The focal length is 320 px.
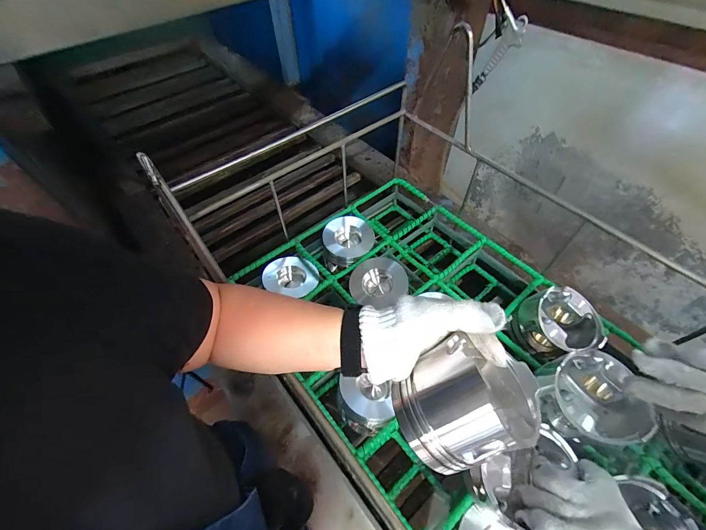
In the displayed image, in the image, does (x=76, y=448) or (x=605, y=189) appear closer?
(x=76, y=448)

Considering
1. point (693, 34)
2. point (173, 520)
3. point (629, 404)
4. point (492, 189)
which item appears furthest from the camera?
point (492, 189)

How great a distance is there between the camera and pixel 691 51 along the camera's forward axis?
661mm

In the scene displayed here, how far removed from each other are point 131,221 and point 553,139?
110.1 cm

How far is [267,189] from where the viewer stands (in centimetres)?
91.6

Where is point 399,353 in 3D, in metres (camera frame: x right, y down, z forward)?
(0.045, 0.085, 0.302)

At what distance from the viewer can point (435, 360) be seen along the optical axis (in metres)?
0.305

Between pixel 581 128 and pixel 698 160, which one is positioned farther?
pixel 581 128

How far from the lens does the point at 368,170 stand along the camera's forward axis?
3.076ft

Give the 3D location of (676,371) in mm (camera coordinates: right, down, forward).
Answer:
(362, 119, 354)

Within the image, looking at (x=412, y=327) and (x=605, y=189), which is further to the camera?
(x=605, y=189)

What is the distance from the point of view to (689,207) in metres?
0.827

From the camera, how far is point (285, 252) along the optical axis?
68.3 cm

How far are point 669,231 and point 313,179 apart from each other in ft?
3.365

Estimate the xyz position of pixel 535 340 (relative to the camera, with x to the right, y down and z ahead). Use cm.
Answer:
(31.2, 13.0, 54.3)

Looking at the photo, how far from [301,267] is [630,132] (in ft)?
2.981

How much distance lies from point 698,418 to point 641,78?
77.1 centimetres

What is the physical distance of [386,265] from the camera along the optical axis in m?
0.627

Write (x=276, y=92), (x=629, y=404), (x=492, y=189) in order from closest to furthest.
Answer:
(x=629, y=404), (x=276, y=92), (x=492, y=189)

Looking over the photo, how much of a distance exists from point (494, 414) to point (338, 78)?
3.720 ft

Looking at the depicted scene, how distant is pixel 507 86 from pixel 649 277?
0.744 m

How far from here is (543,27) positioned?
2.399 ft

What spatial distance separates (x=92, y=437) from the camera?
304mm
